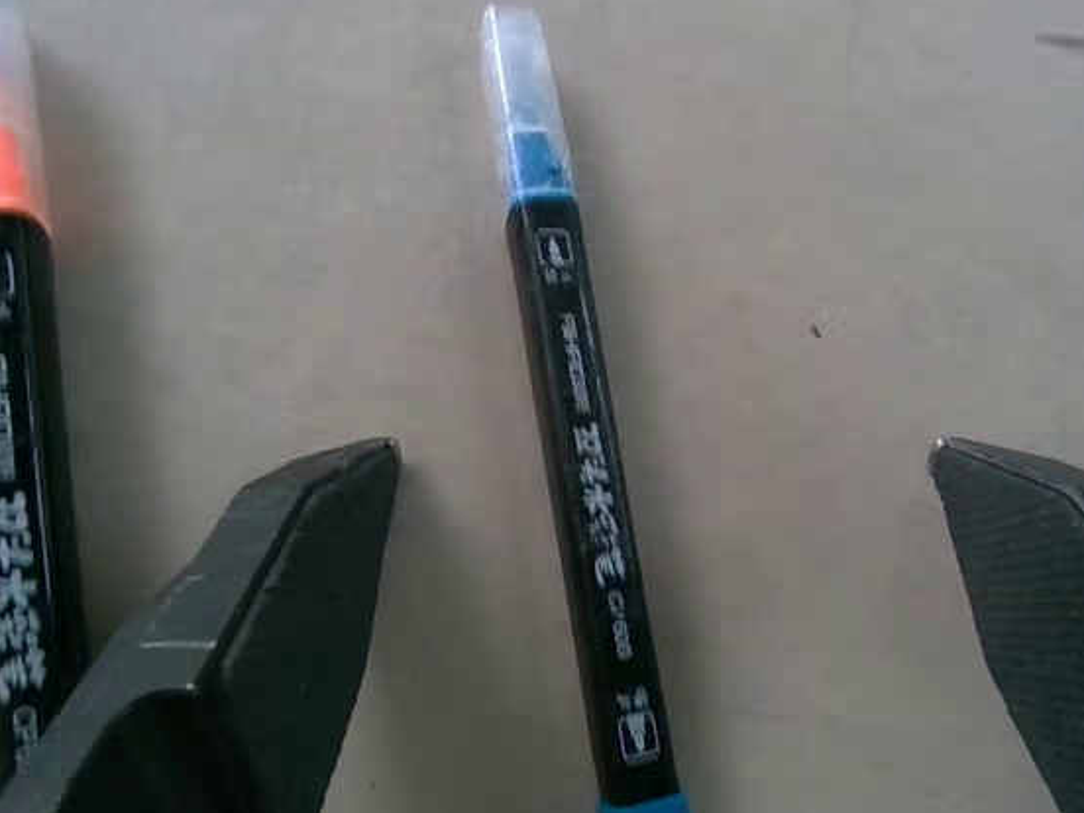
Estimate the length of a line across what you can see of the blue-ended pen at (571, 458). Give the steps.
Physical size ≈ 1.0 cm
Opposite edges: (544, 463), (620, 450)
Size in pixels = √((620 − 544)² + (463 − 450)²) = 77 px
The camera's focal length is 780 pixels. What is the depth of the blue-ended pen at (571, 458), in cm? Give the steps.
Depth = focal length × physical size ÷ size in pixels = 780 × 1.0 ÷ 77 = 10.1 cm
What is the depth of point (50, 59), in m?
0.105
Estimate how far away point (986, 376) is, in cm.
13.2
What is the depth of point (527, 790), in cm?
9.8
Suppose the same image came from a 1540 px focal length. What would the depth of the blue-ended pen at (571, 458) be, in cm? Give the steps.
Depth = focal length × physical size ÷ size in pixels = 1540 × 1.0 ÷ 77 = 20.0 cm
